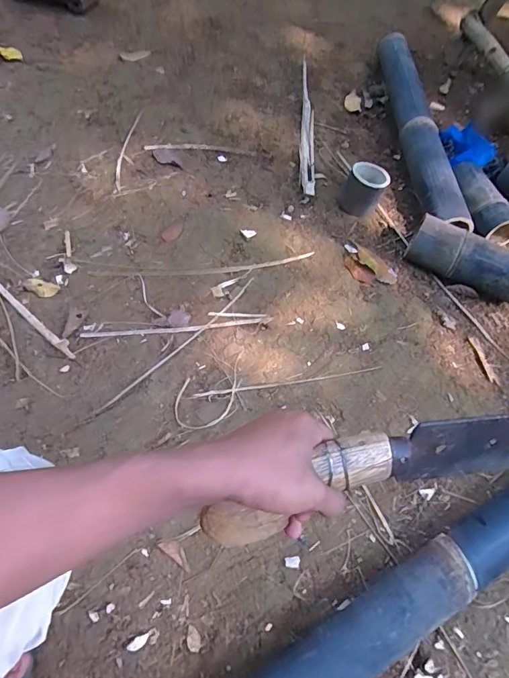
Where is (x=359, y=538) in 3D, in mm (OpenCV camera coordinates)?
(156, 297, 632)

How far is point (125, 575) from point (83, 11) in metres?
1.909

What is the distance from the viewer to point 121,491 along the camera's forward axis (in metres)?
0.267

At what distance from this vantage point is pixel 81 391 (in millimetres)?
729

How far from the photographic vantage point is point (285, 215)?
100.8 cm

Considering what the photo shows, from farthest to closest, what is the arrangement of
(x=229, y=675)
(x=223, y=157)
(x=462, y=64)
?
1. (x=462, y=64)
2. (x=223, y=157)
3. (x=229, y=675)

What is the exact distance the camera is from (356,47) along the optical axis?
4.834ft

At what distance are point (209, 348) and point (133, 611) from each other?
1.385 ft

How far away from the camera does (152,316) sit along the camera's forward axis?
82.7 cm

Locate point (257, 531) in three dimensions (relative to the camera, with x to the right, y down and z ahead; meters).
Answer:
(0.002, 0.152, 0.336)

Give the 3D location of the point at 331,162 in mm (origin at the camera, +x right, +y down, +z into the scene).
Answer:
(208, -478, 1150)

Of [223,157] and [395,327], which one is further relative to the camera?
[223,157]

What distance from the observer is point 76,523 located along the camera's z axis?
0.260 metres

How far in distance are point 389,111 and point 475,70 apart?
1.520 ft

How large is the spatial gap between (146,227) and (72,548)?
2.561 feet

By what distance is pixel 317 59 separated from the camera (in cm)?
143.7

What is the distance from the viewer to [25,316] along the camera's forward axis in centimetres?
80.9

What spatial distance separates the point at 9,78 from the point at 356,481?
142.9 cm

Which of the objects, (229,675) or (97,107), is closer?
(229,675)

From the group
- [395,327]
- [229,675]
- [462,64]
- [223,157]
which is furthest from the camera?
[462,64]

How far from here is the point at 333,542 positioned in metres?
0.626

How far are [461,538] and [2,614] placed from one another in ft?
1.843

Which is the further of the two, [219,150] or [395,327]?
[219,150]
